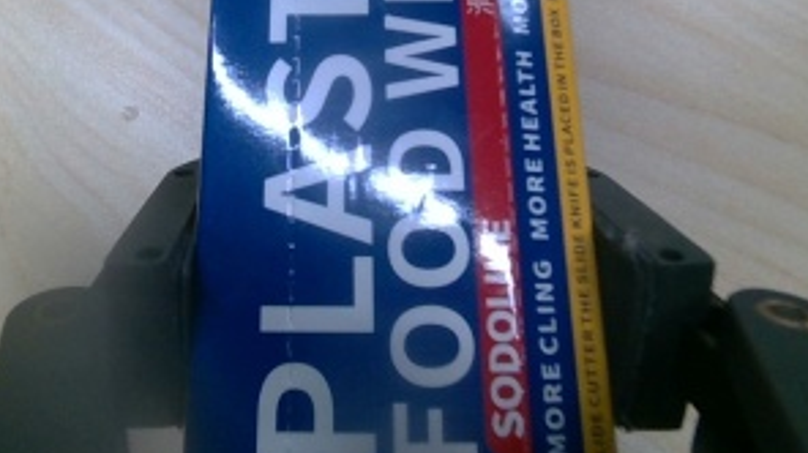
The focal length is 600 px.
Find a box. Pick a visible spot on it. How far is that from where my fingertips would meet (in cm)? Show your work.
Where the fingertips would meet: pixel (373, 197), depth ≈ 11.2 cm
Box: pixel (397, 364), depth ≈ 7.1 cm
Forward = object depth - fingertip depth = 7.1 - 11.2 = -4.1 cm
Right of the fingertips ≈ 0.0 cm
Down from the fingertips ≈ 1.7 cm
Total distance = √(forward² + right² + down²) = √((-4.1)² + 0.0² + 1.7²) = 4.4 cm
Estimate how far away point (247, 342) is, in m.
0.073
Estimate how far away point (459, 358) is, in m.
0.071
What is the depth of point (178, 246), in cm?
7.5
